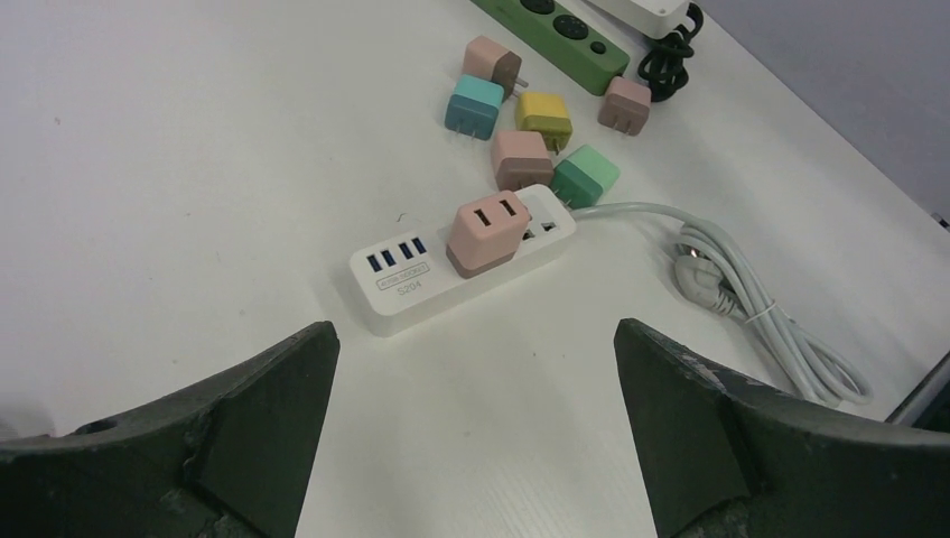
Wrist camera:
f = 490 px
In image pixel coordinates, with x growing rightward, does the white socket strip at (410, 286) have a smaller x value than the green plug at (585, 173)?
yes
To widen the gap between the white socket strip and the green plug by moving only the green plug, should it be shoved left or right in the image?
right
